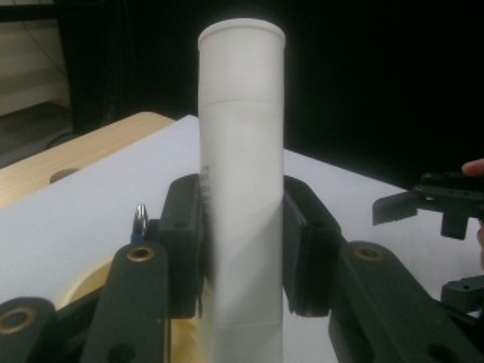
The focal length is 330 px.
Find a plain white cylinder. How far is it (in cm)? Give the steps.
Location: (241, 88)
Edges: (201, 190), (282, 190)
Size in pixels = 282 - 201 = 81 px
True size ≈ 2.2 cm
Distance = focal length · true size / size in pixels = 330 · 2.2 / 81 = 9.0 cm
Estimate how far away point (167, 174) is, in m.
0.430
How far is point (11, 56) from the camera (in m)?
1.414
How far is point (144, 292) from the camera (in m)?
0.058
